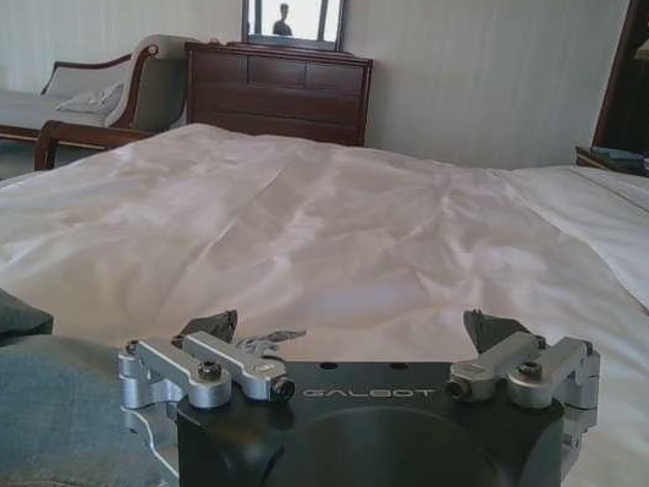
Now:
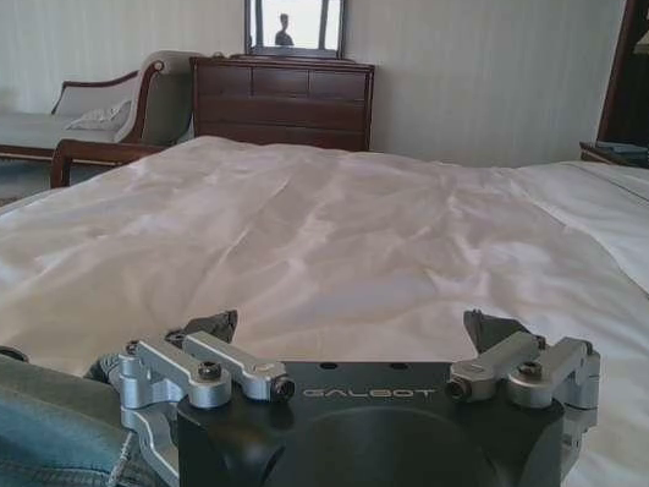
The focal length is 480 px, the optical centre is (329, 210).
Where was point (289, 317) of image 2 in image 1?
[270, 319]
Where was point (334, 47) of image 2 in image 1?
[332, 39]
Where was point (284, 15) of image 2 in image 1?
[284, 5]
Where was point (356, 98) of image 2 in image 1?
[352, 92]
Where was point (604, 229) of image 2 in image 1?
[601, 237]
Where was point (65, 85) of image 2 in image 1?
[56, 65]
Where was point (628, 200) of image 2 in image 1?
[626, 208]
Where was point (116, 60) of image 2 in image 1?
[110, 42]
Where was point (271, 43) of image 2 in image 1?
[270, 32]
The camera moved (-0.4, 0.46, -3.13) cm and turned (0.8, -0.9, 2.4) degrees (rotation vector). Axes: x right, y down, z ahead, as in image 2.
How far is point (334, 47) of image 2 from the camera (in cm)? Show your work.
Same point in image 1: (332, 39)
Lens distortion: small
Corrected for the turn = (332, 39) rotated by (-0.8, 0.9, -2.4) degrees = (333, 46)
Shift in x = 333 − 334 = -1 px, too small to triangulate
Depth ≈ 332.7 cm
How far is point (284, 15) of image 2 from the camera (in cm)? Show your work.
Same point in image 1: (284, 5)
Lens distortion: small
Corrected for the turn = (284, 5) rotated by (-0.8, 0.9, -2.4) degrees = (283, 15)
Shift in x = 283 − 284 = -1 px, too small to triangulate
Depth ≈ 330.6 cm
